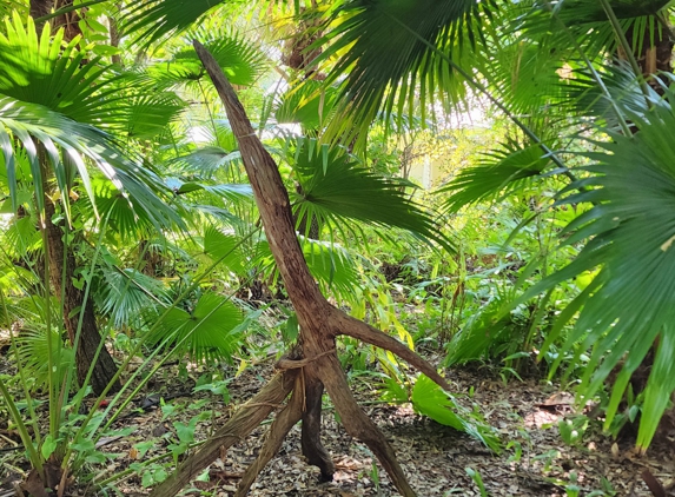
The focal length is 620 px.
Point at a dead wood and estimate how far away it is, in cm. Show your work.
Position in the image: (315, 429)
Endpoints: (308, 371), (322, 481)
Size in the image = √((322 - 308)² + (481 - 371)²) = 111 px
Actual size ≈ 40.9 cm
Depth = focal length · actual size / size in the image = 620 · 40.9 / 111 = 228.5 cm
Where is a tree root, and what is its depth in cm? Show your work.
Position in the image: (385, 344)
Endpoints: (335, 313), (449, 384)
Size in the image = √((449 - 335)² + (384 - 313)²) = 134 px
Actual size ≈ 45.4 cm
Depth = focal length · actual size / size in the image = 620 · 45.4 / 134 = 210.1 cm
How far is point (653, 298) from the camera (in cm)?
125.6
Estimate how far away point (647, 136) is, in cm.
142.8
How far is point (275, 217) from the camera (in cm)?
198.4
